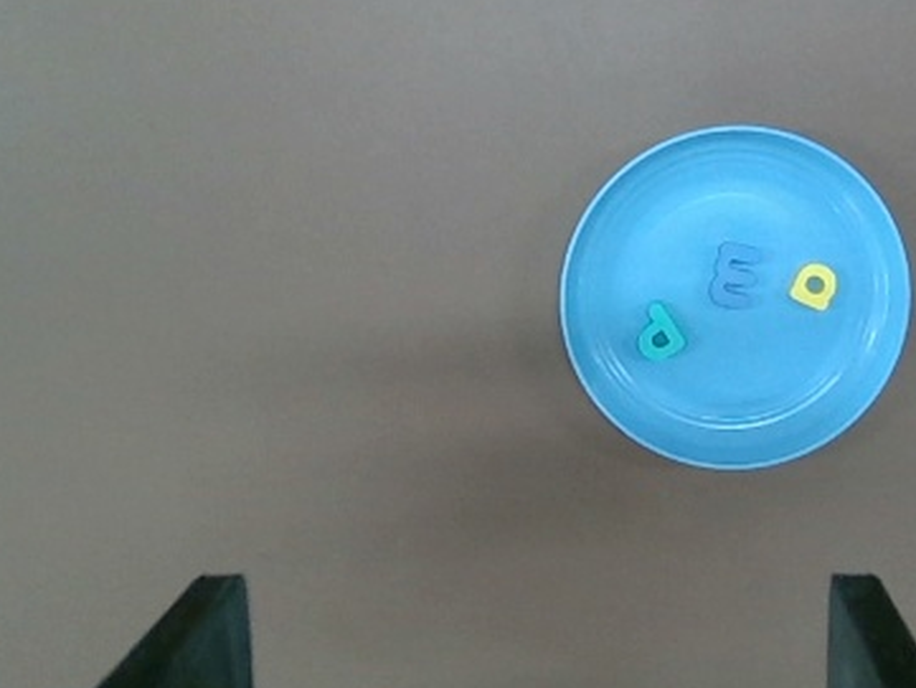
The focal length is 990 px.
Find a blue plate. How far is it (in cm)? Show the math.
Position in the image: (734, 270)
Edges: (562, 298), (909, 298)
Size in the image = 909 - 562 = 347 px
Actual size ≈ 19.5 cm
Depth = focal length × actual size / size in the image = 990 × 19.5 / 347 = 55.6 cm
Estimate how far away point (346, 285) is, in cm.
57.8
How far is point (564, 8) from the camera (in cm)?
55.9
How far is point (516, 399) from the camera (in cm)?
58.5
